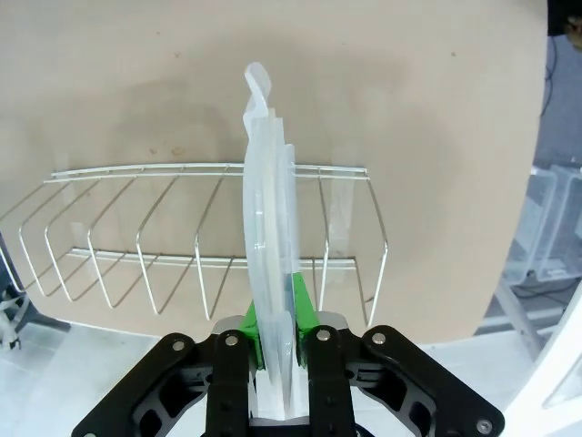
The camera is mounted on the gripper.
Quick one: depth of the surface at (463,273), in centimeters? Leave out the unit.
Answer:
29.6
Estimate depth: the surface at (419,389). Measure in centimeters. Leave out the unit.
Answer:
8.1
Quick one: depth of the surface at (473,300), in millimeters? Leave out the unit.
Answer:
312
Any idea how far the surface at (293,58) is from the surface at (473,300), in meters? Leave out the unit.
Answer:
0.294
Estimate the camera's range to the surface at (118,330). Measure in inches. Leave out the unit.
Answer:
14.0
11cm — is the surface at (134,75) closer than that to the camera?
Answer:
no
